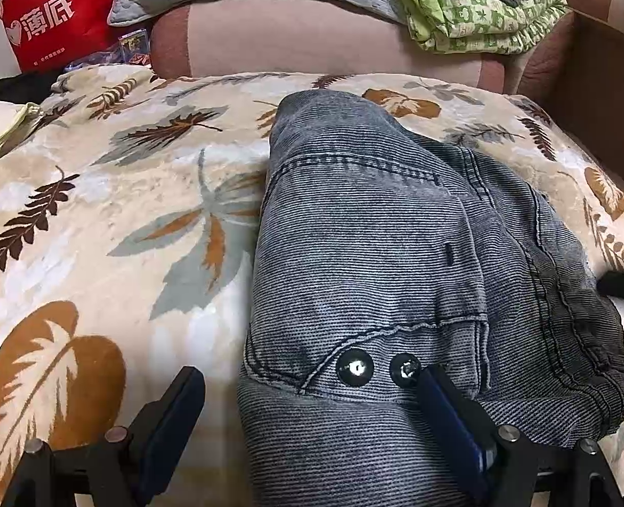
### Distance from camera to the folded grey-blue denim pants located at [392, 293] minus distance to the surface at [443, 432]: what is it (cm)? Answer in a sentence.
The folded grey-blue denim pants located at [392, 293] are more remote from the camera than the surface at [443, 432] by 4.0cm.

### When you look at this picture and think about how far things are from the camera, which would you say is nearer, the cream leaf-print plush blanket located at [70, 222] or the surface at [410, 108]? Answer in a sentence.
Of the cream leaf-print plush blanket located at [70, 222] and the surface at [410, 108], nearest the camera position is the cream leaf-print plush blanket located at [70, 222].

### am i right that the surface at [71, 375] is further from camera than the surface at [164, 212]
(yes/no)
no

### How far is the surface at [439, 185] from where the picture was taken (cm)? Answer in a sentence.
From the lens, the surface at [439, 185] is about 14.9cm away.

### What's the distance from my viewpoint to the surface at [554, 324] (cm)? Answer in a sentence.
The picture puts the surface at [554, 324] at a depth of 11.2cm.

